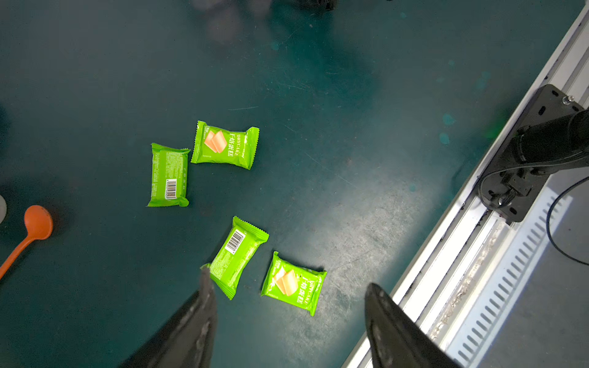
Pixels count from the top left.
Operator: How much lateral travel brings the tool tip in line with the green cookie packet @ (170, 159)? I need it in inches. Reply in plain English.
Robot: Lining my fingers up with the green cookie packet @ (170, 159) takes a sideways move of 6.3 inches left.
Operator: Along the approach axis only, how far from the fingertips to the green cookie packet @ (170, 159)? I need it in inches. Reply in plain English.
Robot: Ignoring sideways offset, the green cookie packet @ (170, 159) is ahead of the fingertips along the gripper's pointing direction by 7.6 inches.
